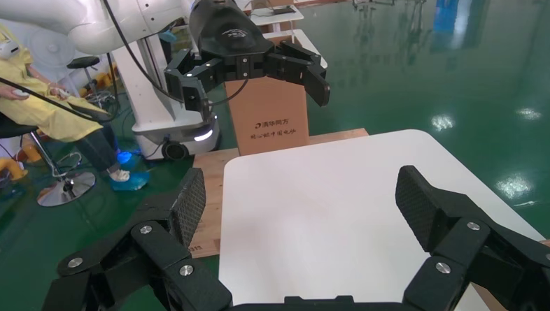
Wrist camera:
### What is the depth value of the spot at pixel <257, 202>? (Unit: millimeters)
657 mm

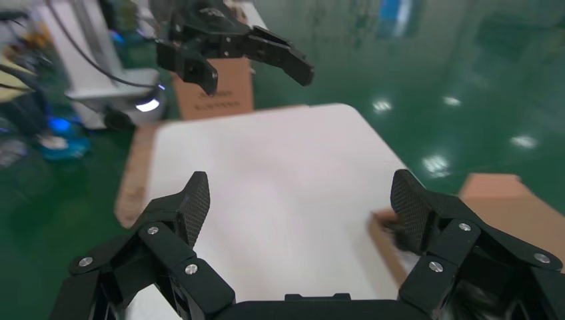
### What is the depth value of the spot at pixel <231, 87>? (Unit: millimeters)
1442 mm

